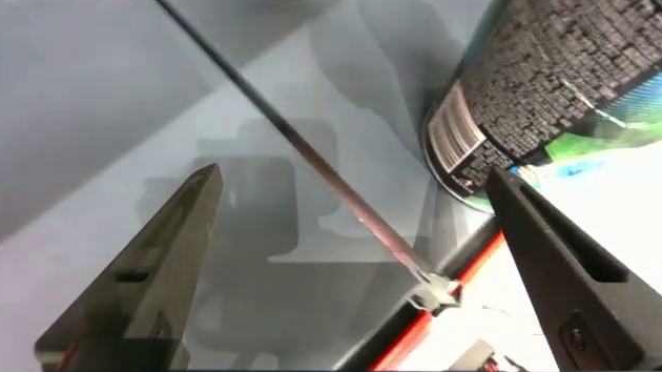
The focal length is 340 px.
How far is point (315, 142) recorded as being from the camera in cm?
16.9

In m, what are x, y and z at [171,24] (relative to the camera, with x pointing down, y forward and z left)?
(-0.086, 0.186, 0.085)

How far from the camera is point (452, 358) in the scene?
0.148m

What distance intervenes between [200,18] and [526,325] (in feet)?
0.727

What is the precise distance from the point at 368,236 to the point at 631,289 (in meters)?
0.093

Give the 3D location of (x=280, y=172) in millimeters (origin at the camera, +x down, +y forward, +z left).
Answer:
(-6, 163, 24)

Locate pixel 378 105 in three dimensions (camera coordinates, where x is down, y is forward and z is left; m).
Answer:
(-0.040, 0.176, -0.024)

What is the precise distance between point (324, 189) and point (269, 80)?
6.4cm

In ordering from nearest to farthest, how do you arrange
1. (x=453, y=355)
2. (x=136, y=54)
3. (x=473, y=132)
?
(x=473, y=132)
(x=453, y=355)
(x=136, y=54)

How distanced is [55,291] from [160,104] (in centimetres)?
9.4

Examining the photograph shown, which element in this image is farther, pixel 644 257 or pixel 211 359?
pixel 644 257

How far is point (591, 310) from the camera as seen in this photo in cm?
7.8

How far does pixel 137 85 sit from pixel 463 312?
0.622ft

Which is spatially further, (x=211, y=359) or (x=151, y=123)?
(x=151, y=123)

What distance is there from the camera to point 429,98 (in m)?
0.178

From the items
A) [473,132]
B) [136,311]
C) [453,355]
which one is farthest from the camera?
[453,355]

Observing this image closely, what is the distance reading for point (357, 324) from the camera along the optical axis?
0.472 ft

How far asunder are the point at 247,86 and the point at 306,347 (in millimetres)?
126

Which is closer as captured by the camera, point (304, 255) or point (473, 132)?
point (473, 132)

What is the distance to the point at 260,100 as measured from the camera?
174 mm

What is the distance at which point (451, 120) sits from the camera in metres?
0.137

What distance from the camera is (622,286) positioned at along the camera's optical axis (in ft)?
0.257

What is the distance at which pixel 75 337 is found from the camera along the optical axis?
6.3cm
